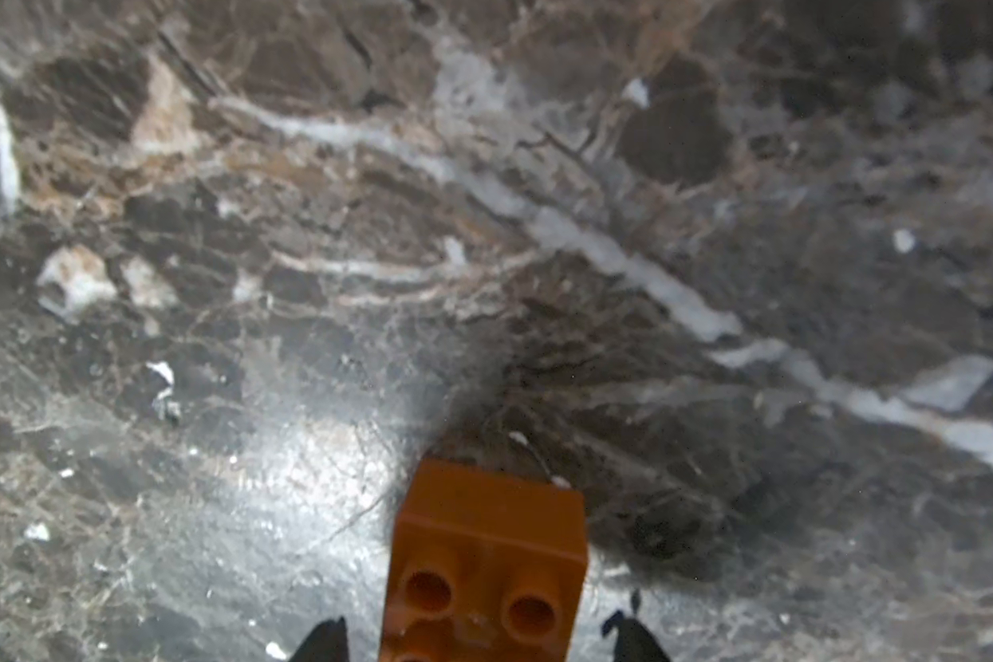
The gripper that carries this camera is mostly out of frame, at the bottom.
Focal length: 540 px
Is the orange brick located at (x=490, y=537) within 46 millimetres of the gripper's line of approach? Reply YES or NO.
YES
